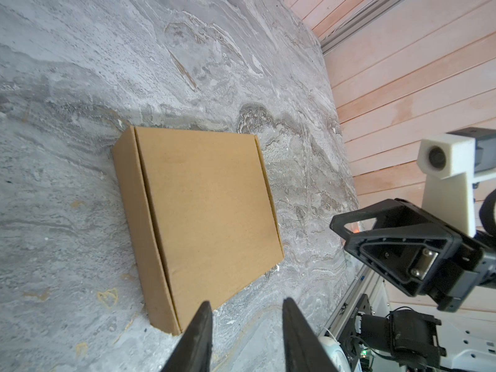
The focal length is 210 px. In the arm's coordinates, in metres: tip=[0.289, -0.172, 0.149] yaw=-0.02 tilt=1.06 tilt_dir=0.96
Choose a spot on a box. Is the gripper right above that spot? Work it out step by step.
Box: pixel (198, 203)
Spot straight below the gripper: (168, 294)
Offset right in the image ≈ 0.015 m
Offset up in the image ≈ 0.065 m
Image right, in the arm's axes = (cos(yaw), sin(yaw)) = (cos(-0.02), sin(-0.02)) = (1.000, -0.020)
Image up, in the arm's axes = (-sin(yaw), cos(yaw)) = (0.020, 1.000)
Move = offset right × image right + offset up × image up = 0.015 × (1.000, -0.020) + 0.065 × (0.020, 1.000) = (0.016, 0.065) m
Goal = tip + move = (0.289, -0.172) + (0.016, 0.065) = (0.305, -0.107) m
Length of the move = √(0.016² + 0.065²) = 0.067 m
Lined up (within 0.02 m)? 0.067 ≥ 0.02, so no
